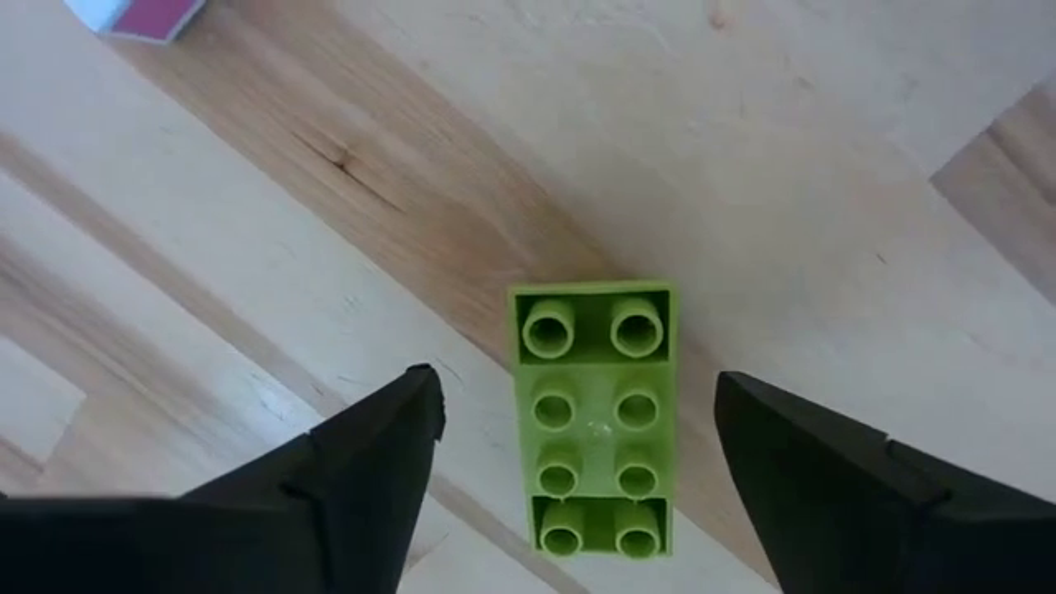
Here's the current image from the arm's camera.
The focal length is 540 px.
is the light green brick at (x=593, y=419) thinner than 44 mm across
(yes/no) Yes.
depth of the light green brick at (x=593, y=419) Roughly 10.8 cm.
